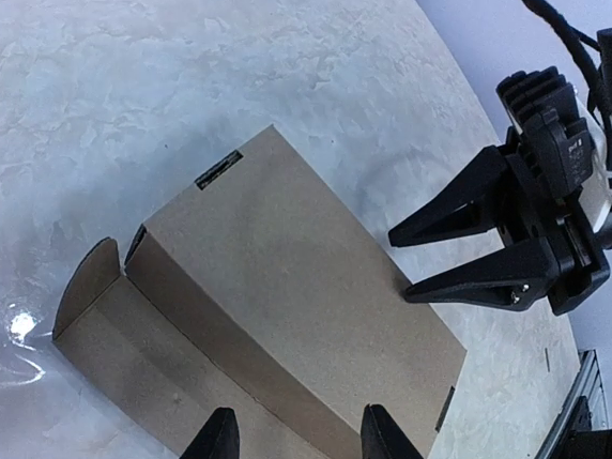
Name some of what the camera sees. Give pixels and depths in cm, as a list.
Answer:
- paper box (293, 288): 16.3 cm

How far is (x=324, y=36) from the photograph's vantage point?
0.34 meters

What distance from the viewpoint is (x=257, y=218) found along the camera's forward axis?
16.4 centimetres

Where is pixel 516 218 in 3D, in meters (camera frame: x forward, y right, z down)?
(0.186, 0.115, -0.006)

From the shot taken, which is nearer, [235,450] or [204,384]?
[235,450]

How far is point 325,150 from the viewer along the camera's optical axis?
0.28m

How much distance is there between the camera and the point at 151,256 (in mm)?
146

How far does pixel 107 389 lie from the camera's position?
0.496ft

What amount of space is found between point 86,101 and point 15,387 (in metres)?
0.16

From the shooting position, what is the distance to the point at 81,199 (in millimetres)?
174

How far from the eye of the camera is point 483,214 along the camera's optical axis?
0.20m

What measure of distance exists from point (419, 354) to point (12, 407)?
20.9 cm

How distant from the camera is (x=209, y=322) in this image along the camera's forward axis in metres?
0.15

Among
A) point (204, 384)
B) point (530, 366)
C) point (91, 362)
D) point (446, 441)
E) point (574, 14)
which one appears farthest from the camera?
point (574, 14)

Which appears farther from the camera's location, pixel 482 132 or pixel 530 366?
pixel 482 132

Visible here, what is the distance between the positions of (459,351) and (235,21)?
0.978 feet

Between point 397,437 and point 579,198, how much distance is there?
145 millimetres

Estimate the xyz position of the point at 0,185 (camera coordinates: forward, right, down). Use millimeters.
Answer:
(150, -158, -24)
